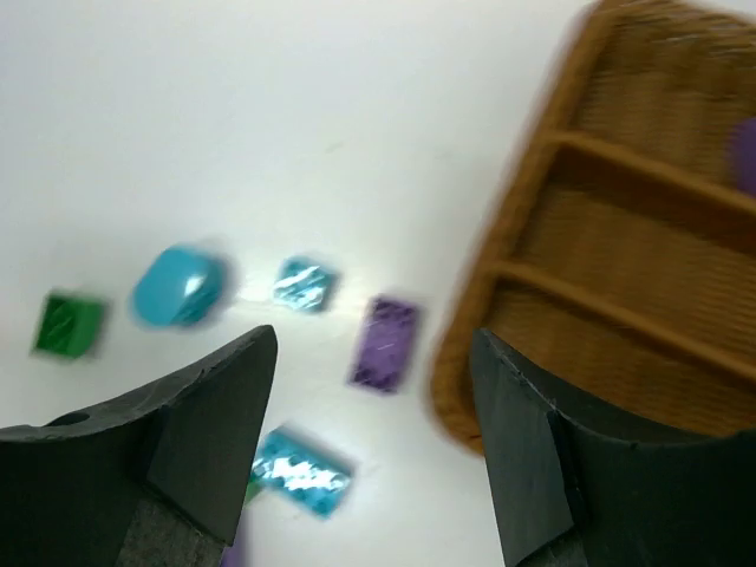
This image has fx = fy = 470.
**Which side of the image would the purple brick at (384, 343) move toward on its way to the tray at (614, 272), the left or the right?**
Right

**is a 2 centimetres opening between the fingers wide enough for the purple brick at (384, 343)? (Y/N)**
N

